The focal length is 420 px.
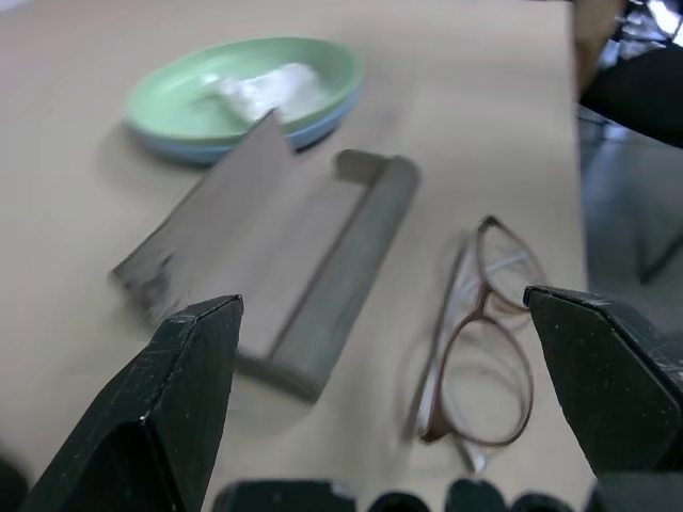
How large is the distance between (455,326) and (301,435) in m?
0.082

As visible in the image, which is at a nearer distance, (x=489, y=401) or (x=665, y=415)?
(x=665, y=415)

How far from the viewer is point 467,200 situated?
0.250 metres

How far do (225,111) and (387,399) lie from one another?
249 mm

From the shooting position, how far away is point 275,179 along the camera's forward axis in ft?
0.826

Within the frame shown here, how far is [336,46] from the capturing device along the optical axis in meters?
0.341

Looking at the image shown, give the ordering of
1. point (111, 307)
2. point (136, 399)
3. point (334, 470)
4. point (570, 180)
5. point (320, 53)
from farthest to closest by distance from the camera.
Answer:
point (320, 53), point (570, 180), point (111, 307), point (334, 470), point (136, 399)

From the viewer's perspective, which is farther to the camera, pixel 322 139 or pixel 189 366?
pixel 322 139

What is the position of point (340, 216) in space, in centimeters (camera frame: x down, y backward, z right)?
(-2.4, -23.7, -0.1)

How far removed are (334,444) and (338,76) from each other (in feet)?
0.910

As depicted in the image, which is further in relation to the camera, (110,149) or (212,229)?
(110,149)

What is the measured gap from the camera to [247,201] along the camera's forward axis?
23.2 centimetres

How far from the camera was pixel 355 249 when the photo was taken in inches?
7.43

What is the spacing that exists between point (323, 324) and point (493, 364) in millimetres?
74

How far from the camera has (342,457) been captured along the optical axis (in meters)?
0.154

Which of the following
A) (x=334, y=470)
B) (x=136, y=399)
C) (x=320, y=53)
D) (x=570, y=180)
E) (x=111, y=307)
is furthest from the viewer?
(x=320, y=53)

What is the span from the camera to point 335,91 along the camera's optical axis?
0.321 meters

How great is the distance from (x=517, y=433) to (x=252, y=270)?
13.8 cm

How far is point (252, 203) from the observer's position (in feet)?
0.777

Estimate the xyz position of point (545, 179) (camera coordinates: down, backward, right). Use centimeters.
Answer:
(-5.0, -26.4, 12.8)

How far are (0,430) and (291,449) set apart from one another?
4.58 inches

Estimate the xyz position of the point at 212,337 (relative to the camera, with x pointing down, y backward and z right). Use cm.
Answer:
(1.6, -8.3, -2.6)

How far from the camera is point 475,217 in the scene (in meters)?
0.240
